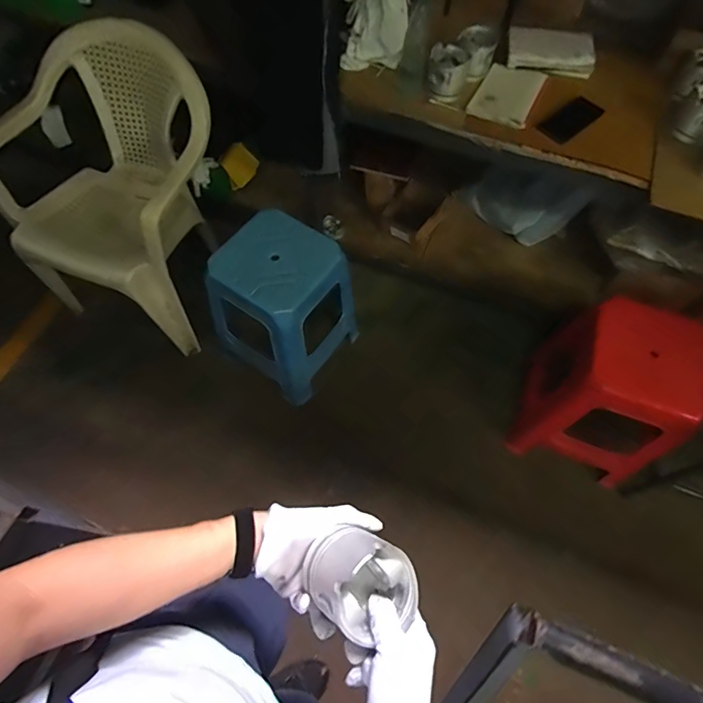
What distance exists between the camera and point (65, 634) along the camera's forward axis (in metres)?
0.381

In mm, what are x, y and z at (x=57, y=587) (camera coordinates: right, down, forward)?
(-245, 196, 374)

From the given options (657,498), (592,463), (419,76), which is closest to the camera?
(419,76)

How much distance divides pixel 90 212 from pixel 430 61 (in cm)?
102.1

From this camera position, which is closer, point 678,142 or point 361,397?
point 678,142

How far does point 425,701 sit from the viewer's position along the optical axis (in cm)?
39.4

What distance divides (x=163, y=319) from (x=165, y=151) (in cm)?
46.2

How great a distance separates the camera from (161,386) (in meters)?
1.406

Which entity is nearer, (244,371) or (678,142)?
(678,142)

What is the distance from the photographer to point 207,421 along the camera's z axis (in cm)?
139.1

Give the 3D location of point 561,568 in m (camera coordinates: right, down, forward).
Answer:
(0.566, 0.586, 1.214)

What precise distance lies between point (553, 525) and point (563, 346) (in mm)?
509

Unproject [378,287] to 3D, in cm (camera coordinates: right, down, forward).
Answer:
(9.3, -21.8, 152.5)

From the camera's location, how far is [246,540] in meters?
0.484

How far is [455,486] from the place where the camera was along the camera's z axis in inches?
55.66

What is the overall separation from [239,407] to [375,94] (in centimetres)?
95.2

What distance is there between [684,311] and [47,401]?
1873 mm

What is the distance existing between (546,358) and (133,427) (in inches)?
48.81

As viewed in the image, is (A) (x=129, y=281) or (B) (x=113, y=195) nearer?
(A) (x=129, y=281)

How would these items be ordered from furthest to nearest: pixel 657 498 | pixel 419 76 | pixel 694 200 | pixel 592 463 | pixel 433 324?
1. pixel 433 324
2. pixel 592 463
3. pixel 657 498
4. pixel 419 76
5. pixel 694 200

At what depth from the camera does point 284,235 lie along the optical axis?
117.4 centimetres

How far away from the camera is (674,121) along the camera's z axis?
1.010 meters

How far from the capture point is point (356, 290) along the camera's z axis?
153.8 cm
